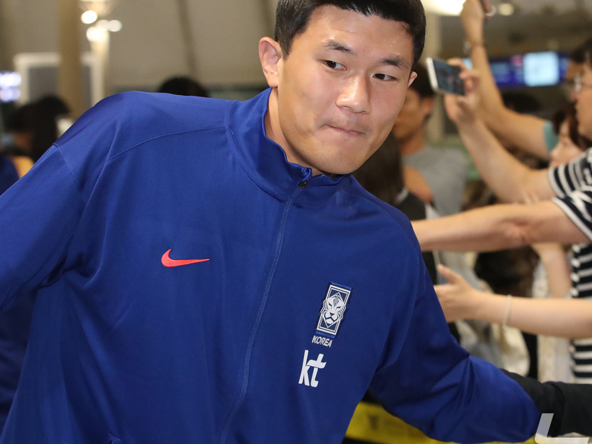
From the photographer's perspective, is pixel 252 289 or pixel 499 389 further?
pixel 499 389

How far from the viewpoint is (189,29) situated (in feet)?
65.6

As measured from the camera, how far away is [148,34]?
1961cm

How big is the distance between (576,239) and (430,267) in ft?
1.79

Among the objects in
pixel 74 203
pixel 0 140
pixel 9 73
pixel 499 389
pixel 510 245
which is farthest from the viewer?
pixel 9 73

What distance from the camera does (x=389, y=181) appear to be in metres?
3.35

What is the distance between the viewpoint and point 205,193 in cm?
167

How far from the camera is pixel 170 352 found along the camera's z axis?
1635mm

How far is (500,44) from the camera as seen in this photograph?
13.5m

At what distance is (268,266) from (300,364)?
20 centimetres

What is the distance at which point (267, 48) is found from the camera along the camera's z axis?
1737mm

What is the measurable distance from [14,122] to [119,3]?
1353 cm

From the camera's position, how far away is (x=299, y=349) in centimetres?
172

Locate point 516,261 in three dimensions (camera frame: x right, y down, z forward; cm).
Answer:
(99, 18, 420)

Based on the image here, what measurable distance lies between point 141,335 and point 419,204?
79.7 inches

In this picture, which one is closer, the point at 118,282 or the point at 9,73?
the point at 118,282

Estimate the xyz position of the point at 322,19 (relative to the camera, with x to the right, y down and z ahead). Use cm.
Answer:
(5, -35, 159)

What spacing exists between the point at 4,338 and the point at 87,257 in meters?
1.75

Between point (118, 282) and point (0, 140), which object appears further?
point (0, 140)

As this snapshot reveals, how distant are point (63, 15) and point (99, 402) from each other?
9.96 m

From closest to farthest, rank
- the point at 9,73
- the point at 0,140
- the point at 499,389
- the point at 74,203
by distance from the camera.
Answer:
the point at 74,203, the point at 499,389, the point at 0,140, the point at 9,73

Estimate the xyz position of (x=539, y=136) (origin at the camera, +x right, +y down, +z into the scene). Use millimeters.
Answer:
(1226, -430, 4690)

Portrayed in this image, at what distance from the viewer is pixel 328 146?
162cm
